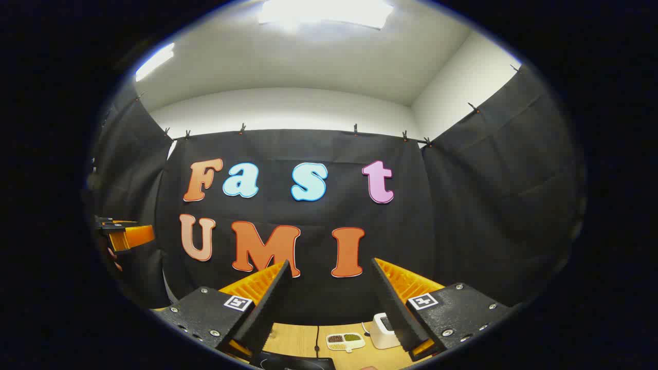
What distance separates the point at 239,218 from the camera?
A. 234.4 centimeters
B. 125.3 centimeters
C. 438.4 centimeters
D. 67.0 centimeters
D
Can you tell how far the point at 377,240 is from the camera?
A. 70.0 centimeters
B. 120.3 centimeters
A
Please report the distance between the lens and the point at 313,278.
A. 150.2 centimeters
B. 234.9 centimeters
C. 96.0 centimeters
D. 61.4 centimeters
D
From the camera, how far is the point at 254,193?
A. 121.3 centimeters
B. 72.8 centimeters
B
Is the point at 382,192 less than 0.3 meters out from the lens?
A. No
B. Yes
A
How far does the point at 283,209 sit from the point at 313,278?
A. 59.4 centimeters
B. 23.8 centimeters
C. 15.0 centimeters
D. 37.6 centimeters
D
